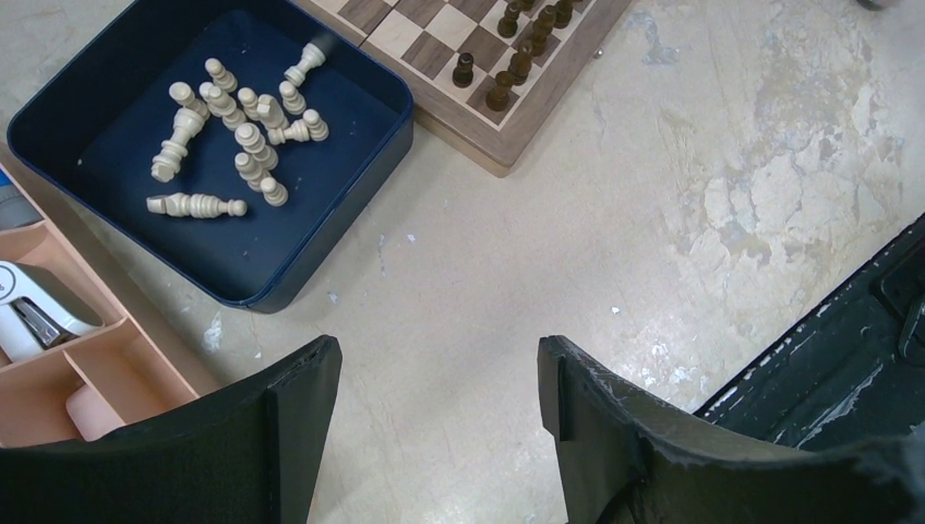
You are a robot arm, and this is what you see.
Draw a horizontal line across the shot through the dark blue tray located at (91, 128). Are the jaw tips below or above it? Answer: below
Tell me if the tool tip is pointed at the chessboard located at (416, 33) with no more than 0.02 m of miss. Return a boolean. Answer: false
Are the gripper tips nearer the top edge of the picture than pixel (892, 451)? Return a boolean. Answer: true
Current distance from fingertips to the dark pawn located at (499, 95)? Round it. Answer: 0.24 m
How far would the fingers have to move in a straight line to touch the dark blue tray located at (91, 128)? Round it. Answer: 0.33 m
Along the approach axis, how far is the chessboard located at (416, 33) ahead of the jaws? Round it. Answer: 0.29 m
